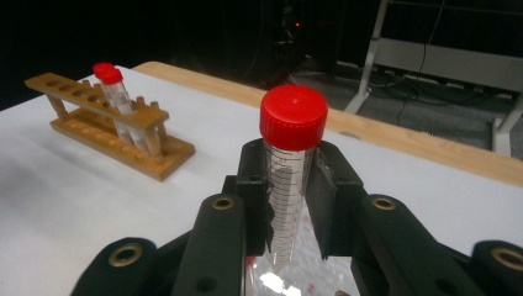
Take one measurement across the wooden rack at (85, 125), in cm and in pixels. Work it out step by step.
True span ≈ 25.5 cm
Opposite edges: (30, 79), (189, 157)
Apparent span = √((189 − 30)² + (157 − 79)²) = 177 px
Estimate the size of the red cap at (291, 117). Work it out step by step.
True span ≈ 1.7 cm
Opposite edges: (260, 117), (326, 117)
Apparent span = 326 − 260 = 66 px
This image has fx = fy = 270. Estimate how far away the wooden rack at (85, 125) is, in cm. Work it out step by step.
Depth = focal length × true span / apparent span = 270 × 25.5 / 177 = 38.9 cm
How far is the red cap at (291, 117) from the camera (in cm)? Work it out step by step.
Depth = focal length × true span / apparent span = 270 × 1.7 / 66 = 7.0 cm
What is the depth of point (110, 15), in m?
1.301
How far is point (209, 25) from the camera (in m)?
1.550
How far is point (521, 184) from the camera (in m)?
0.354
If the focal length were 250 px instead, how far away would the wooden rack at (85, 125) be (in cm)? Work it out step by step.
Depth = focal length × true span / apparent span = 250 × 25.5 / 177 = 36.0 cm
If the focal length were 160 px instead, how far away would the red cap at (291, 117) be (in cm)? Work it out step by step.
Depth = focal length × true span / apparent span = 160 × 1.7 / 66 = 4.1 cm
